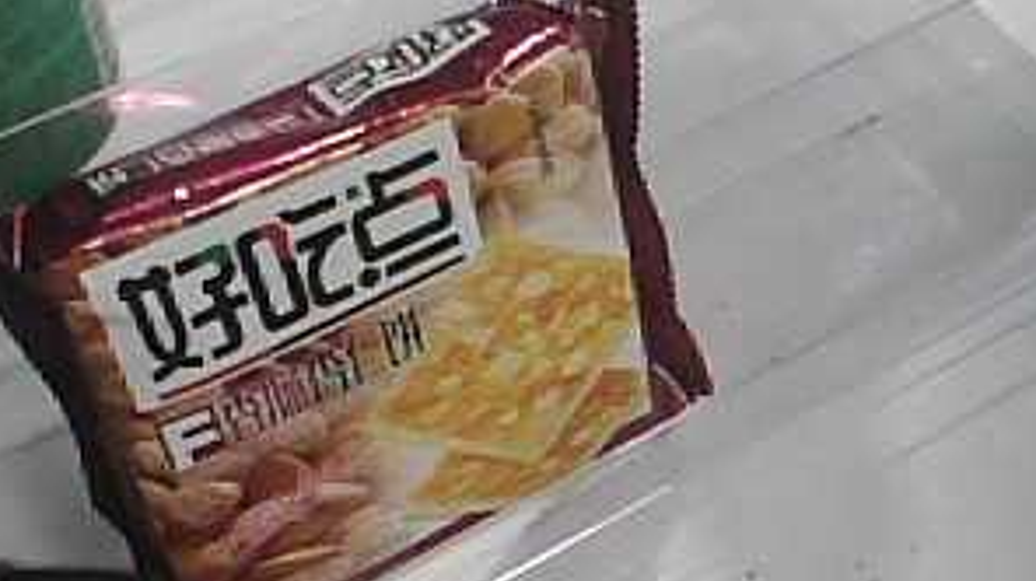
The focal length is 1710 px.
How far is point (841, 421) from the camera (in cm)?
45.1
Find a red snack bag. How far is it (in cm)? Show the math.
Location: (344, 316)
Edge pixels: (86, 451), (635, 163)
Span in the image = sqrt((635 - 86)**2 + (451 - 163)**2) = 620 px
Real span ~ 13.2 cm
Distance = focal length * real span / span in the image = 1710 * 13.2 / 620 = 36.4 cm
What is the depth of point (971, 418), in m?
0.452
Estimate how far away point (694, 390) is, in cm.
43.5
